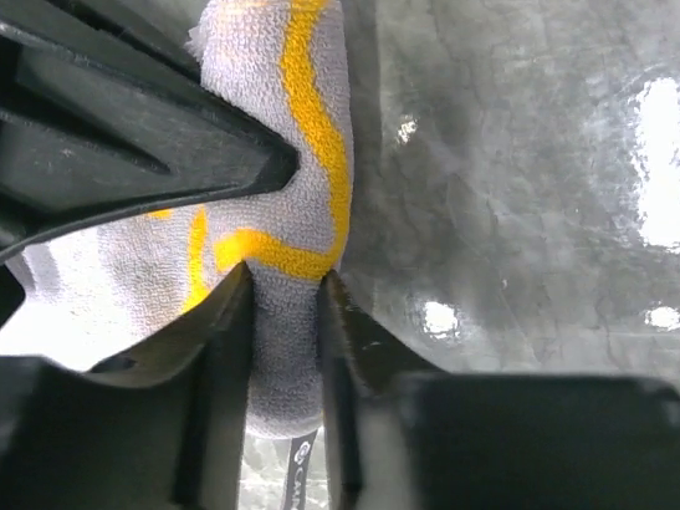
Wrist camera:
How much more must the gripper move forward for its fingers to be level with the towel at [105, 285], in cm?
=> It's 2.6 centimetres.
How far do I shift left or right to line up with the towel at [105, 285], in cm?
=> Estimate: 8.0 centimetres left.
